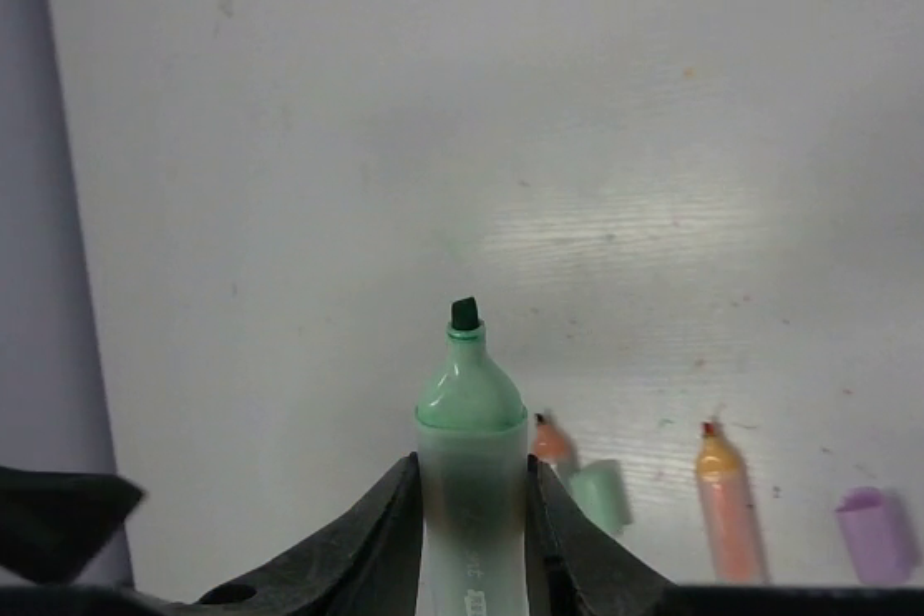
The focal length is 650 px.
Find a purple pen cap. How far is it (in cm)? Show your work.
Location: (873, 527)
Opposite edges: (848, 546), (906, 526)
Size in pixels = √((906 − 848)² + (546 − 526)²) = 61 px
Real size ≈ 2.9 cm
Depth = focal length × real size / size in pixels = 650 × 2.9 / 61 = 30.9 cm
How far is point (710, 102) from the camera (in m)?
0.33
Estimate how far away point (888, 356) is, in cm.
30.9
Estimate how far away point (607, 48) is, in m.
0.35
